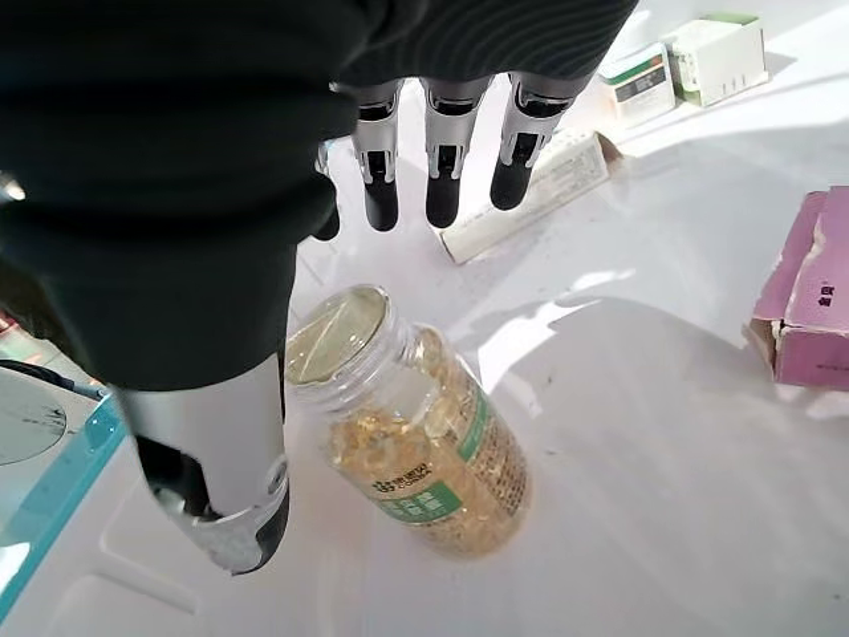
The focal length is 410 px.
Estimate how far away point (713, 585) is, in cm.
11.1
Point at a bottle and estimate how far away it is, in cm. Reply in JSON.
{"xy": [417, 437], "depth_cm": 11.6}
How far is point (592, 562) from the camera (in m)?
0.128
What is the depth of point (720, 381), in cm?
14.8
